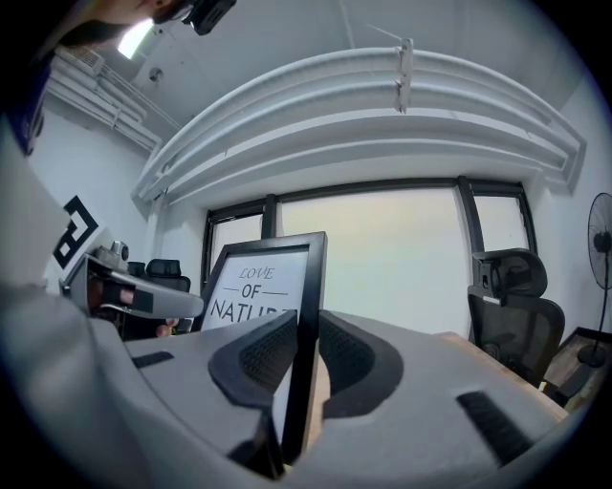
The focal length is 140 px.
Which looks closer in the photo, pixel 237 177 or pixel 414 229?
pixel 414 229

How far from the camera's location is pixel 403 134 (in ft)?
2.408

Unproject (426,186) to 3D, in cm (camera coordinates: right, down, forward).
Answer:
(94.3, -42.7, 92.2)

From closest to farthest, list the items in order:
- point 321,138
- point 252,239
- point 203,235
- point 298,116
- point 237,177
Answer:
point 298,116, point 321,138, point 237,177, point 252,239, point 203,235

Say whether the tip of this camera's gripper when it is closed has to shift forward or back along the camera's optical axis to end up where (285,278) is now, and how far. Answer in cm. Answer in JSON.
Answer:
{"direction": "forward", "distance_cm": 2.6}

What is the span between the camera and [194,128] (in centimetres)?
64.1

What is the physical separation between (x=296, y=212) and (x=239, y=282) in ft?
3.789

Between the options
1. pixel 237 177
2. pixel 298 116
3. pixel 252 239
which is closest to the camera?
pixel 298 116

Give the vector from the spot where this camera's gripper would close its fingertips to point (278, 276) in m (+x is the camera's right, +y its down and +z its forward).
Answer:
(-0.023, -0.017, 0.029)

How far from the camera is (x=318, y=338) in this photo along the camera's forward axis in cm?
10.1

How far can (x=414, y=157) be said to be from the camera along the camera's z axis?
2.314 feet

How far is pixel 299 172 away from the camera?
3.099 ft

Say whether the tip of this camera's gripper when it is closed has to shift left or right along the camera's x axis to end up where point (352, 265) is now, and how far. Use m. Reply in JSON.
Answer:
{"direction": "right", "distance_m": 0.328}

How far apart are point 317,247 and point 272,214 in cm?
117.1

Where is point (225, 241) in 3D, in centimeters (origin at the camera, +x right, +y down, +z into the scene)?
(-92.9, 1.3, 146.0)

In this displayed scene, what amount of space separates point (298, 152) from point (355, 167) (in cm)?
42.3

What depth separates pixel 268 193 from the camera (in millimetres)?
1246

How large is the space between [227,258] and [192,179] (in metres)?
1.695

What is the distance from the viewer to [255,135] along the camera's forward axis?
800mm

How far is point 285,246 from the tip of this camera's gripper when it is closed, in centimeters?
6.3

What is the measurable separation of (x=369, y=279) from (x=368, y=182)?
0.738m

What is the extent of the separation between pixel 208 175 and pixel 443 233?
7.017ft

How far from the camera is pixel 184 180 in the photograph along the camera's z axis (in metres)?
1.224

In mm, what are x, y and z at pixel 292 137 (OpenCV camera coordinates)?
(-119, -726, 882)

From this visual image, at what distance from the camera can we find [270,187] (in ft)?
3.761

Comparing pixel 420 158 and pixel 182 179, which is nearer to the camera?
pixel 420 158

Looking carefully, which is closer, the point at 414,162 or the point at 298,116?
the point at 298,116
